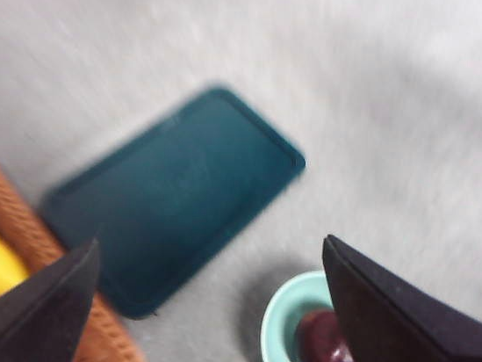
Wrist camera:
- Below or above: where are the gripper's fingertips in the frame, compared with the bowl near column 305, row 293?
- Above.
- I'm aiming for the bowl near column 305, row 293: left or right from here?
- Right.
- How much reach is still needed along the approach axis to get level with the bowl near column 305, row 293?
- ~203mm.
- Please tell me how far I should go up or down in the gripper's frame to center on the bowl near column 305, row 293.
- Down 186mm.
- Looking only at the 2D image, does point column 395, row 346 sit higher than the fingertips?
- No.
